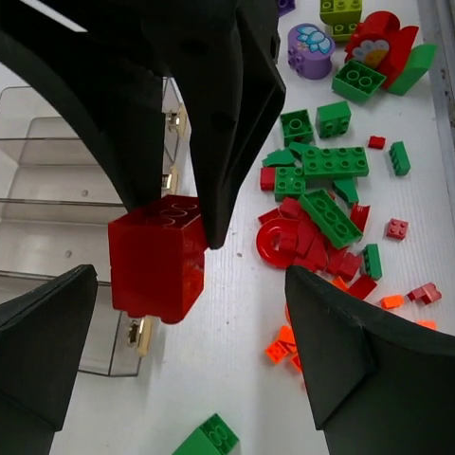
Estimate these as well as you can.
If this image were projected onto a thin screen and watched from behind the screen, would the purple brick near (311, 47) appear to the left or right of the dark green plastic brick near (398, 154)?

right

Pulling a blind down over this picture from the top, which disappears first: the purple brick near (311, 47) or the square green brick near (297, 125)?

the purple brick

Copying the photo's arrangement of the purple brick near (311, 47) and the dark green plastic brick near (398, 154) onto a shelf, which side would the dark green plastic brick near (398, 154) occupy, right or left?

right

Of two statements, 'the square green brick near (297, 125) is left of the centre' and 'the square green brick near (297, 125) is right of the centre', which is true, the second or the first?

the second

